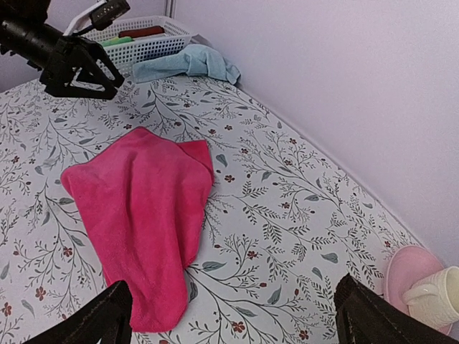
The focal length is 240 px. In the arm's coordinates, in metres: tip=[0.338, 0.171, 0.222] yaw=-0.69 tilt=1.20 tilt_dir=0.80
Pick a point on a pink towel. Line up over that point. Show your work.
Pink towel: at (140, 193)
Going straight down, the gripper lands at: (199, 333)
Offset right in the image ≈ -0.097 m
Offset up in the image ≈ 0.184 m
Image right, in the arm's axes = (cos(yaw), sin(yaw)) = (cos(-0.69), sin(-0.69)) = (0.771, -0.637)
Image up, in the arm's axes = (-sin(yaw), cos(yaw)) = (0.637, 0.771)
Move = offset right × image right + offset up × image up = -0.097 × (0.771, -0.637) + 0.184 × (0.637, 0.771) = (0.042, 0.204) m
Target = tip + move = (0.338, 0.171) + (0.042, 0.204) = (0.380, 0.375) m
Distance to move = √(0.042² + 0.204²) = 0.208 m
Lined up to begin with (within 0.02 m)? 0.208 ≥ 0.02, so no
